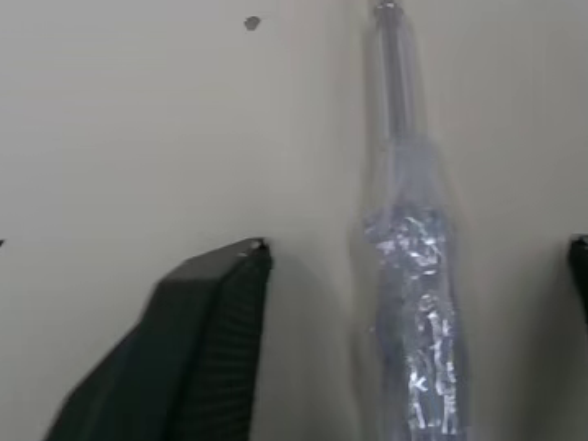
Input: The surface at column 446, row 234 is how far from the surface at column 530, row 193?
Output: Approx. 1.6 cm
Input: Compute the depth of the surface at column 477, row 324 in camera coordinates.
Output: Approx. 9.8 cm
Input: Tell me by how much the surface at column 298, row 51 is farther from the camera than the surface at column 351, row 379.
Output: Approx. 2.0 cm
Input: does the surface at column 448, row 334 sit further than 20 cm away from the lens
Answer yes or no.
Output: No
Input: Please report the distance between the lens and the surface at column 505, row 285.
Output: Approx. 9.9 cm
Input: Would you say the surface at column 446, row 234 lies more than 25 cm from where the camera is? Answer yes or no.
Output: No
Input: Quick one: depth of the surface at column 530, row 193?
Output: Approx. 10.3 cm
